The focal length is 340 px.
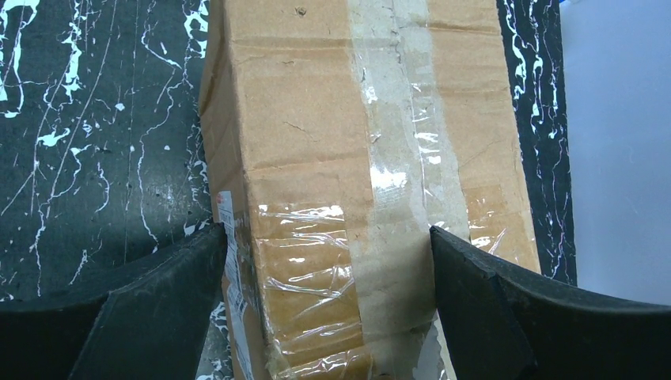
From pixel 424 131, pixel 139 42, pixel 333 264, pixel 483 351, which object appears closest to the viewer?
pixel 483 351

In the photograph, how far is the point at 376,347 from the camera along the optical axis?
0.410 feet

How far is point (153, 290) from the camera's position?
89mm

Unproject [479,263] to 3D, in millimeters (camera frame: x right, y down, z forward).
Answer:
(44, 20, 98)

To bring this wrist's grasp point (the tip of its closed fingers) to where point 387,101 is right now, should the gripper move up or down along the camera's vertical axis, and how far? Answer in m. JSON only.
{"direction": "up", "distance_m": 0.055}

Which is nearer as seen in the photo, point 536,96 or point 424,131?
point 424,131

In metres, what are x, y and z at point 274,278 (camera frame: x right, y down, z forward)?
(-0.019, 0.029, 0.116)

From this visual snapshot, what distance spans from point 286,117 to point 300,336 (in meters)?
0.076

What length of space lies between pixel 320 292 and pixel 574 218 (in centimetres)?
54.8

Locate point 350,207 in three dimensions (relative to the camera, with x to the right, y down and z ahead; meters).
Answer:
(0.008, 0.005, 0.127)

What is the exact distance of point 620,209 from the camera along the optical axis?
48.9cm

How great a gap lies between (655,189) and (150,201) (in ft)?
2.017

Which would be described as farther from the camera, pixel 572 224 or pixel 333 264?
pixel 572 224

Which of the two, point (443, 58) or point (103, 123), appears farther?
point (103, 123)

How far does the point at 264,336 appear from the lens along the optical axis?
0.375ft

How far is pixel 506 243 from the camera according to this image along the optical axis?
15.1cm

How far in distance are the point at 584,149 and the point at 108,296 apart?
2.126 feet

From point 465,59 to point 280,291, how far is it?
0.130m

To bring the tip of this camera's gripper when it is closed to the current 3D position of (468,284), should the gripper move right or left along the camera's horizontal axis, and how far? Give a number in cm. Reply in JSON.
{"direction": "right", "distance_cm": 4.4}

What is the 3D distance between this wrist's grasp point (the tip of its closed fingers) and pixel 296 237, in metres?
0.031

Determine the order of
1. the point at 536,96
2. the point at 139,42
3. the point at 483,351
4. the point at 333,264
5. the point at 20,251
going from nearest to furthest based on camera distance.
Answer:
1. the point at 483,351
2. the point at 333,264
3. the point at 20,251
4. the point at 139,42
5. the point at 536,96

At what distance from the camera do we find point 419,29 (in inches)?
5.86

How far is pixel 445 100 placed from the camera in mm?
150

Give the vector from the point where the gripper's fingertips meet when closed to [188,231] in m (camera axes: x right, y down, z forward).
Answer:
(-0.120, 0.016, 0.148)

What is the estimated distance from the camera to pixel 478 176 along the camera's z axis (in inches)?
5.94

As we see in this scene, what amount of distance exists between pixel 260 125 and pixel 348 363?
0.295ft

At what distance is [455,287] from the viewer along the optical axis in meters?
0.113
